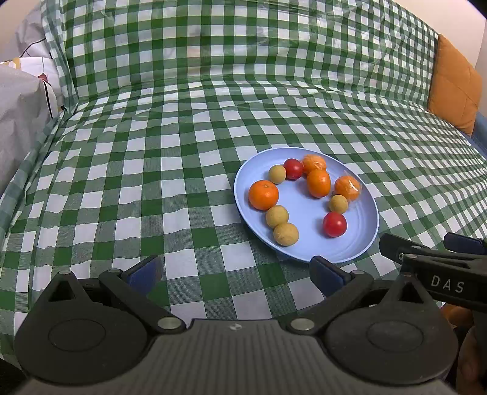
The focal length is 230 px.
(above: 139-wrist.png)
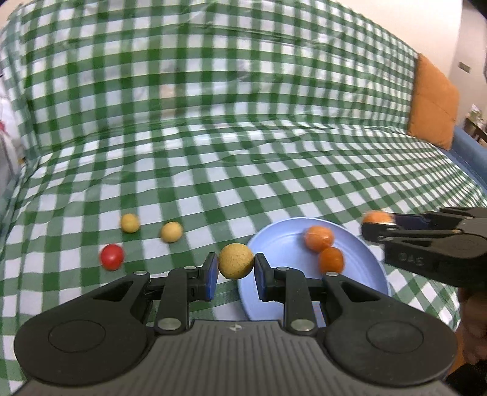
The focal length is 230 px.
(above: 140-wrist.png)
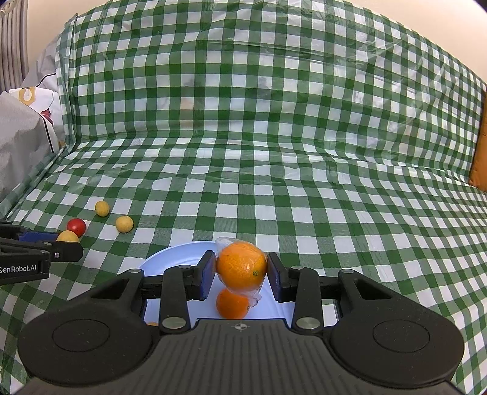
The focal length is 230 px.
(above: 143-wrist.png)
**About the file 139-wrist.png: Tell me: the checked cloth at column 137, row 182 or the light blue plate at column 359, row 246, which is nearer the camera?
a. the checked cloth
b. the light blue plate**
b

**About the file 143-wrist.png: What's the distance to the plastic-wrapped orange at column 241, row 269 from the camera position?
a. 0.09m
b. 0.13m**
b

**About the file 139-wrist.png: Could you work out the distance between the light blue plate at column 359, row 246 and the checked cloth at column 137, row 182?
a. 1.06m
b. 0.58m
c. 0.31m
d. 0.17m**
c

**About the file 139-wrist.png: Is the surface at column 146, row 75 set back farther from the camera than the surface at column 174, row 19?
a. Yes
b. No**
a

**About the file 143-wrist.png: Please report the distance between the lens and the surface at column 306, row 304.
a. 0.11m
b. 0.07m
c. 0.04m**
b

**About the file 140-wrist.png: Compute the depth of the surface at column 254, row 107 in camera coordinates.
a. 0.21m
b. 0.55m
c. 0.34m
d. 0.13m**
b

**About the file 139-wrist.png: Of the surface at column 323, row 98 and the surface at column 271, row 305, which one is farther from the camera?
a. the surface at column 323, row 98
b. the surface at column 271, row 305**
a

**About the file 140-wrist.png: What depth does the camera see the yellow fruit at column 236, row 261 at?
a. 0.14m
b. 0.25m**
a

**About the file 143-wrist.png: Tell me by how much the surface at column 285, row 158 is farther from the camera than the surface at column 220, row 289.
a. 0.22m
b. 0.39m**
a

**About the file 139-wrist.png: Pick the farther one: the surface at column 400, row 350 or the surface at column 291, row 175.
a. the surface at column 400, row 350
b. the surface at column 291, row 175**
b

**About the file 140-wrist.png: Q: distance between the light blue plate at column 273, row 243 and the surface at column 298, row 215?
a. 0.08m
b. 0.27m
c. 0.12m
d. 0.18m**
a

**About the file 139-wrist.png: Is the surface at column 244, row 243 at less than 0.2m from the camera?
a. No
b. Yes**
a

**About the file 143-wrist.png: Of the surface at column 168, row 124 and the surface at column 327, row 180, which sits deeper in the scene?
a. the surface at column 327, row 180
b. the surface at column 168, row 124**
b

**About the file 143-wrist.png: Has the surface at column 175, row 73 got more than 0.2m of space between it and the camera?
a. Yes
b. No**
a

